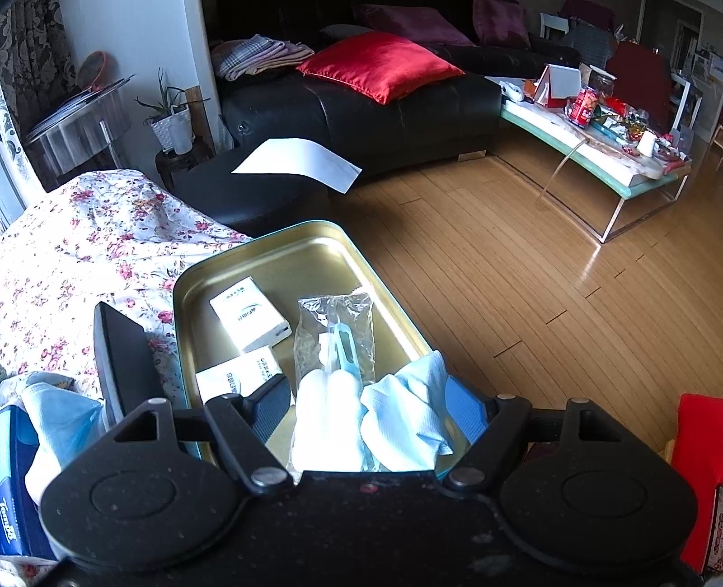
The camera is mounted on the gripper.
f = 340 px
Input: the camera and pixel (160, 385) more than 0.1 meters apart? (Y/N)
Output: Y.
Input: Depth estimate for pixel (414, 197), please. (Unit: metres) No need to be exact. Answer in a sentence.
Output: Looking through the camera, pixel (414, 197) is about 1.05 meters away.
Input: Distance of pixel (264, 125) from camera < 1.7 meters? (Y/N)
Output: Y.
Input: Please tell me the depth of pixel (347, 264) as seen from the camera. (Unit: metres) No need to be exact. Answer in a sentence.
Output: The camera is separated from pixel (347, 264) by 0.36 meters.
